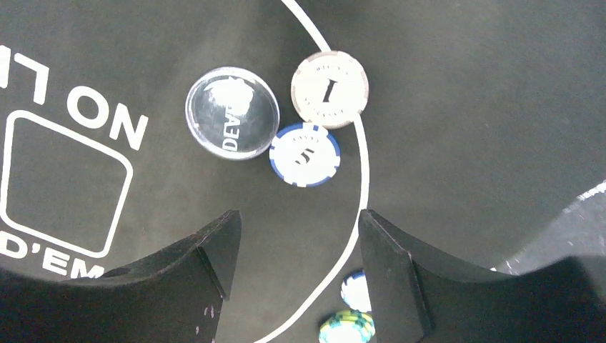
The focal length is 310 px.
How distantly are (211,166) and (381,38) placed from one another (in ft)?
0.39

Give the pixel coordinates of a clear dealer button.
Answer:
(232, 112)

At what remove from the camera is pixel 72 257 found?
0.23 meters

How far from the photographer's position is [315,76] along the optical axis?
0.16 metres

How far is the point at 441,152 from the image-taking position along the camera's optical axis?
0.581ft

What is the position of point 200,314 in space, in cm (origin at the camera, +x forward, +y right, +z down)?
(9.1, -3.0, 4.1)

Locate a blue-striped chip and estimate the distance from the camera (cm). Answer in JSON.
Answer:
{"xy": [304, 153], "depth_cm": 17.7}

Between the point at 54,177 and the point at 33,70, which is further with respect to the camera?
the point at 54,177

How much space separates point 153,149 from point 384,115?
134 mm

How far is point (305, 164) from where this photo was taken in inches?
7.07

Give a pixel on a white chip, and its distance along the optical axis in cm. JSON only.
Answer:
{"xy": [330, 88], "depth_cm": 15.9}

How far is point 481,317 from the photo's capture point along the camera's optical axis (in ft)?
0.17

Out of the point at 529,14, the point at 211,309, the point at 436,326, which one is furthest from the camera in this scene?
the point at 529,14

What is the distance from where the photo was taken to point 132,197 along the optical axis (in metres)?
0.20

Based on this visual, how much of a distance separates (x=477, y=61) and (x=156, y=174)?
18.9 cm

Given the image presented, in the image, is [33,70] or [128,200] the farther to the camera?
[128,200]

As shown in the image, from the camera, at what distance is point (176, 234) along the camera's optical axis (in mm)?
213

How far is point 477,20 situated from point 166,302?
168 millimetres

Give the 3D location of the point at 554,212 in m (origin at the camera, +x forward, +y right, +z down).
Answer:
(0.196, 0.161, 0.024)

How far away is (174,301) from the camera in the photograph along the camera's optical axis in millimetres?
72
